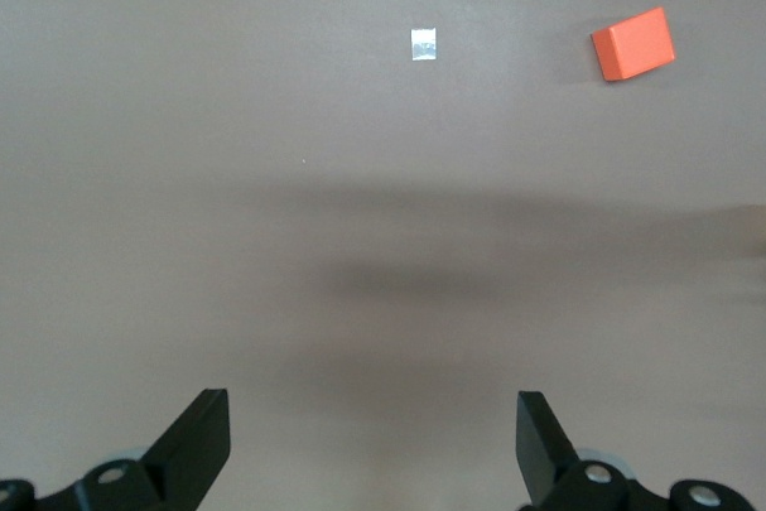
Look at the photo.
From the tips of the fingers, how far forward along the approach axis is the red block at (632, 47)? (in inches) Around 11.8 inches
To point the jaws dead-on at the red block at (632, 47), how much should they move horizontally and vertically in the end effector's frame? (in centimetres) 21.8 centimetres to the right / 19.3 centimetres up
